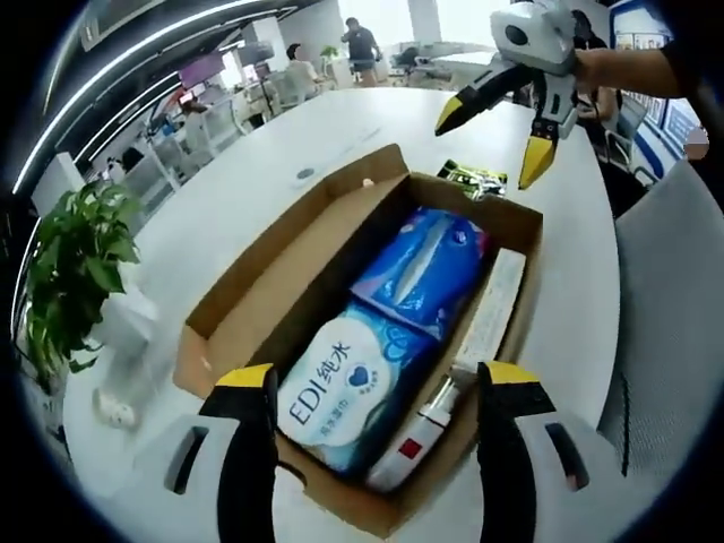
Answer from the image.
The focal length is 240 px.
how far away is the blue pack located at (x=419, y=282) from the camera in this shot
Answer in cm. 20.6 cm
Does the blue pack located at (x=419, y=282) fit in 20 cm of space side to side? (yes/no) Yes
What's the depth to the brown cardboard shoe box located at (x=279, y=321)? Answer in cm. 16.8 cm
